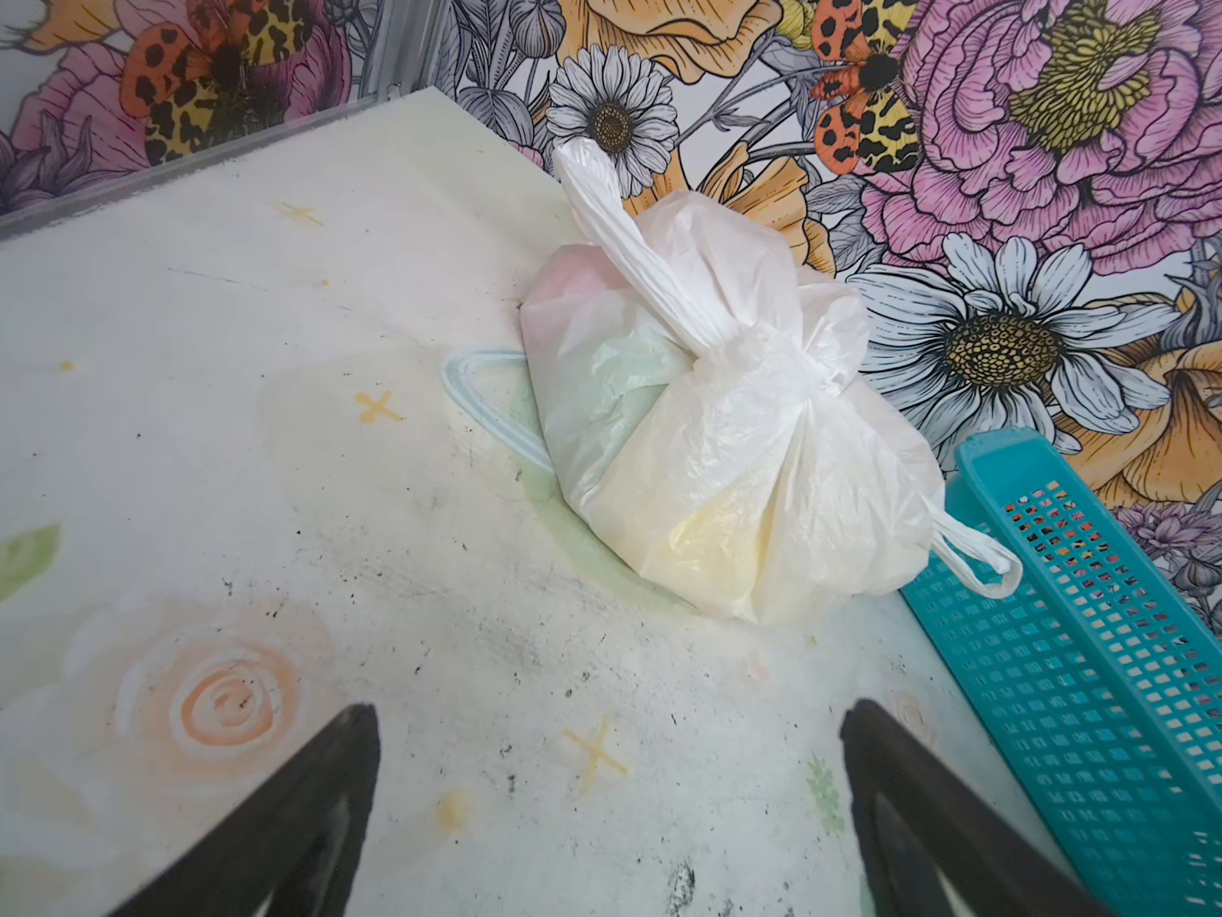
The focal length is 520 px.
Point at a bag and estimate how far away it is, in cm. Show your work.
Location: (741, 469)
Edge pixels: (562, 146), (832, 598)
Apparent size = sqrt((832 - 562)^2 + (598 - 146)^2) = 527 px
Physical size ≈ 26.8 cm
Distance from the camera = focal length * physical size / apparent size = 520 * 26.8 / 527 = 26.4 cm
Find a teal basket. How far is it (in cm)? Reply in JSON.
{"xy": [1154, 756], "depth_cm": 29.7}
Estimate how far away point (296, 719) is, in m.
0.18
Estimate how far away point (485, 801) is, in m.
0.20
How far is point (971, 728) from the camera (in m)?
0.37
